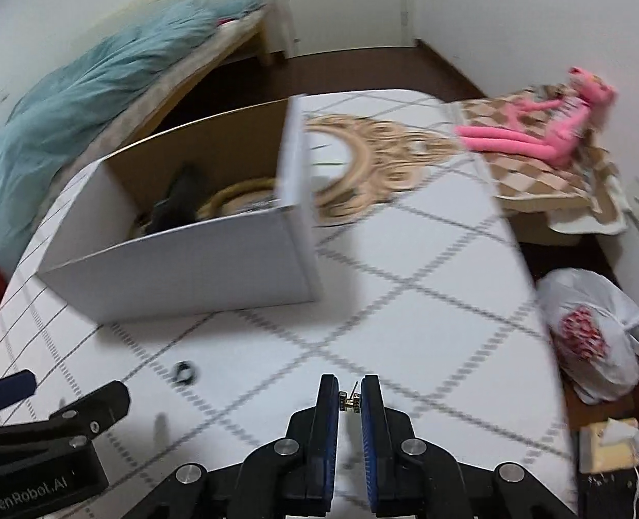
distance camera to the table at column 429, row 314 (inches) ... 6.3
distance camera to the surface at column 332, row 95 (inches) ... 14.0
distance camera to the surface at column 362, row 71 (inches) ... 63.3
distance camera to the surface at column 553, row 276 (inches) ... 21.2
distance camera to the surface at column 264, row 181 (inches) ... 9.6
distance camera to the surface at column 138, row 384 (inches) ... 6.4
